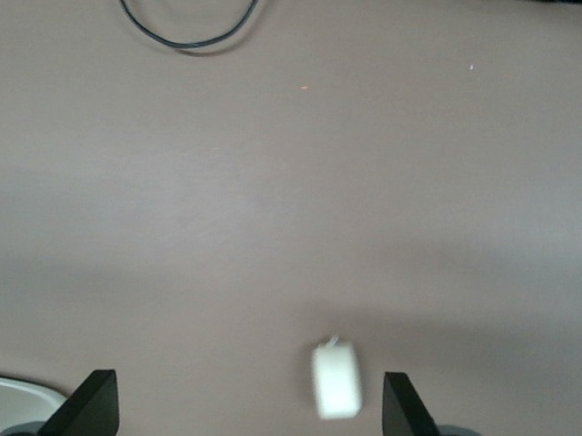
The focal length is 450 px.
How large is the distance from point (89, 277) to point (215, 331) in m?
0.141

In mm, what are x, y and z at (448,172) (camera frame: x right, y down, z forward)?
(146, -42, 423)

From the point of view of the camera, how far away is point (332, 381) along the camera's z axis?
15.66 inches

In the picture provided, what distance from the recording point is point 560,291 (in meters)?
0.414

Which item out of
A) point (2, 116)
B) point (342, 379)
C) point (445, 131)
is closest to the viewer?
point (342, 379)

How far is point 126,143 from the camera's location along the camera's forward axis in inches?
17.56

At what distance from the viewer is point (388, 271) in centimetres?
42.5

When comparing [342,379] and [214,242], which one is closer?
[342,379]

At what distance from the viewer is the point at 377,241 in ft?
1.399

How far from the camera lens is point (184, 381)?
1.437ft

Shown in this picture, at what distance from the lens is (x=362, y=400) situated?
1.397ft

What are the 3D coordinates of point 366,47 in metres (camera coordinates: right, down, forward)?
(0.071, -0.161, 0.430)

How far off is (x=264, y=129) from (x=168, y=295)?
18.8cm

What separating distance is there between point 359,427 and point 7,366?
0.362m

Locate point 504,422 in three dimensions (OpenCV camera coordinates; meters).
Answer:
(0.197, 0.190, 0.415)

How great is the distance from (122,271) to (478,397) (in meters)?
0.362

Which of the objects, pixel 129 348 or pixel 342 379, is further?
pixel 129 348

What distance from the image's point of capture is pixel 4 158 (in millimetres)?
456

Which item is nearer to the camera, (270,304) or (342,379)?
(342,379)

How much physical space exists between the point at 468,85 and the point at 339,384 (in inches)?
11.70

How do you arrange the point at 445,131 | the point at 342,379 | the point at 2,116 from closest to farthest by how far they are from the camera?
the point at 342,379 < the point at 445,131 < the point at 2,116

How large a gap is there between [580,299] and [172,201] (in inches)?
15.38

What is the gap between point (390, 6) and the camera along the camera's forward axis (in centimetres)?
42.9
